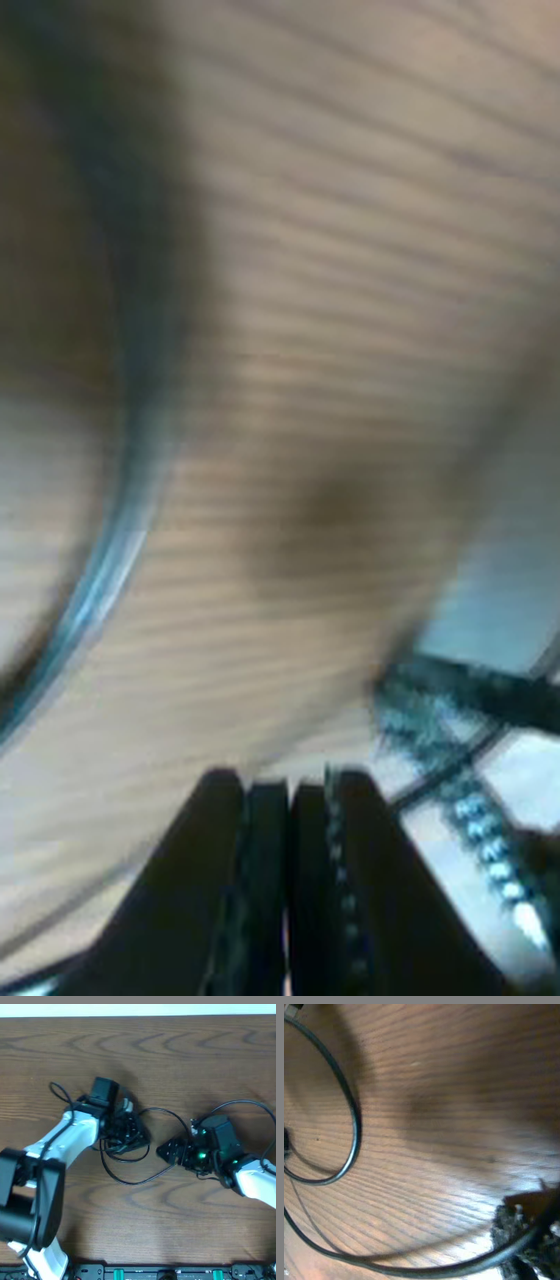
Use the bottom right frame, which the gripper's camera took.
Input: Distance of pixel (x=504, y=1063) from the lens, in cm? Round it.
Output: 9
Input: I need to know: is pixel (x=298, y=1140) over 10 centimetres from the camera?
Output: Yes
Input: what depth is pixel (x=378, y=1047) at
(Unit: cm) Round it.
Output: 13
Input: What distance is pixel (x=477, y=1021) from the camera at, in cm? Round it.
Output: 10
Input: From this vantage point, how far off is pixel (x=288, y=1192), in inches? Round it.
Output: 9
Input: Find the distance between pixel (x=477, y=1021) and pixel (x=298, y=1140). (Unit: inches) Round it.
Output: 6
